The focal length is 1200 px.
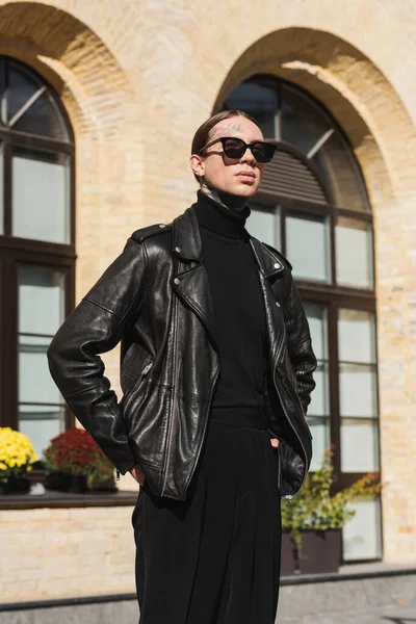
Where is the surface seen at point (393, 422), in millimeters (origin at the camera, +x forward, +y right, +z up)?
(11859, 1839, -1097)

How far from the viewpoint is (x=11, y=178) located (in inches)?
369

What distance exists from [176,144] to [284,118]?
86.6 inches

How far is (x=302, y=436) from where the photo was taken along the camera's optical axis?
3.53m

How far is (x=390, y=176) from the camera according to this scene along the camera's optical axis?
39.4 feet

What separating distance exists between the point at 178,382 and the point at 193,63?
6926mm

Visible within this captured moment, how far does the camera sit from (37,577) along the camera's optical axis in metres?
7.85

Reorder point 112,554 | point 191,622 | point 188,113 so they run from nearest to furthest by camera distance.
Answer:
1. point 191,622
2. point 112,554
3. point 188,113

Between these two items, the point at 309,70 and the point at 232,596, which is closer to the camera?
the point at 232,596

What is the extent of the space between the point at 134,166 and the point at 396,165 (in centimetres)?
352

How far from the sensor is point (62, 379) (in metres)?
3.37

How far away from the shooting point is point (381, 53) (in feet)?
37.6

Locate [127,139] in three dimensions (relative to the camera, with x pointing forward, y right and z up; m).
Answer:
(9.59, -0.65, 1.38)

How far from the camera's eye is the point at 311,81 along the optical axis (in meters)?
11.6

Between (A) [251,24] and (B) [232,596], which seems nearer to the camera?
(B) [232,596]

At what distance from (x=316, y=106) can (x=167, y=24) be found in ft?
8.63

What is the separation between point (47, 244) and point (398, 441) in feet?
14.0

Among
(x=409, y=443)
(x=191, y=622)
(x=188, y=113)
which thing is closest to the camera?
(x=191, y=622)

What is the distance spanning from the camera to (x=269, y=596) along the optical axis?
3.39m

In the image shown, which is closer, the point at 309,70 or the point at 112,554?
the point at 112,554

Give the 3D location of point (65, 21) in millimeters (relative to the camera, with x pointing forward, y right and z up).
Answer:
(9289, -1109, 2255)

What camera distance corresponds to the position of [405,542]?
38.2ft

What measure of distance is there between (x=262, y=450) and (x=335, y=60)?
28.4ft
